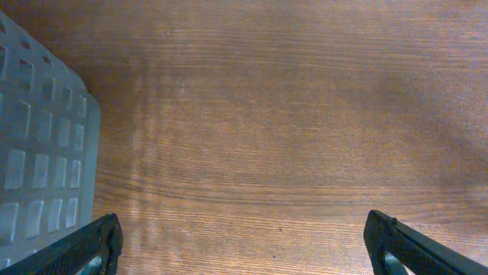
* **the grey basket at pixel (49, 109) left-right offset relative to the gripper:** 172 mm to the left
* **the grey basket distance to camera:** 216 mm
